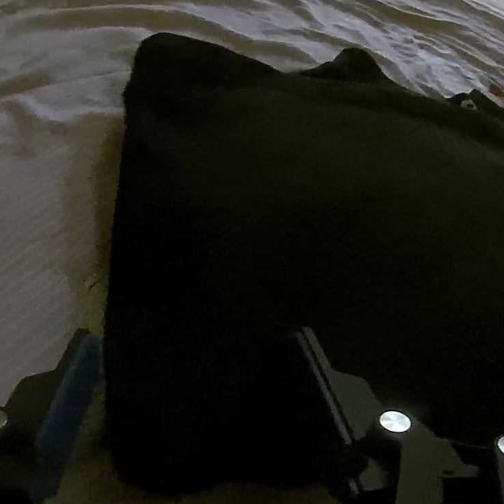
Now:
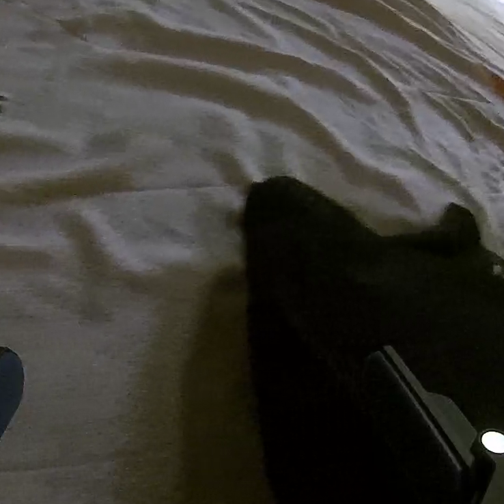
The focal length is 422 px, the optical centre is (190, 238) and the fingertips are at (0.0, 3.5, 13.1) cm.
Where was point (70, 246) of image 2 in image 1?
[9, 118]
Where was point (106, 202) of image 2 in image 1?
[36, 91]
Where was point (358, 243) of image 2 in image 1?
[237, 71]
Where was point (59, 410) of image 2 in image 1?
out of view
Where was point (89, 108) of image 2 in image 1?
[22, 48]
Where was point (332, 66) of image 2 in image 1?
out of view
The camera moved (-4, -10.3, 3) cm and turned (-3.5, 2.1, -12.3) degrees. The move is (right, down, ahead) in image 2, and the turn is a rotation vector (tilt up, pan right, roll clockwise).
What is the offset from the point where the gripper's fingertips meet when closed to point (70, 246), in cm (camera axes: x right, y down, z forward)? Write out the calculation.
In image 1: (9, 118)
Lens distortion: too large to triangulate
Depth by eye ≈ 17.1 cm
Right of the camera = (x − centre x) × depth ÷ focal length = (70 − 190) × 17.1 ÷ 422 = -4.9 cm
Down from the camera = (y − centre y) × depth ÷ focal length = (246 − 238) × 17.1 ÷ 422 = 0.3 cm
From the fingertips = (right, down, depth) − fingertips = (-4.9, 0.3, 17.1) − (0.0, 3.5, 13.1) = (-4.9, -3.2, 4.0) cm
Would the fingertips close on that exact spot? no
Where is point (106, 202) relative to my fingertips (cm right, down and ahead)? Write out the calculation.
In image 1: (36, 91)
Lens distortion: too large to triangulate
Depth by eye ≈ 18.7 cm
Right of the camera = (x − centre x) × depth ÷ focal length = (106 − 190) × 18.7 ÷ 422 = -3.7 cm
Down from the camera = (y − centre y) × depth ÷ focal length = (202 − 238) × 18.7 ÷ 422 = -1.6 cm
From the fingertips = (right, down, depth) − fingertips = (-3.7, -1.6, 18.7) − (0.0, 3.5, 13.1) = (-3.7, -5.1, 5.6) cm
Would the fingertips close on that exact spot? no
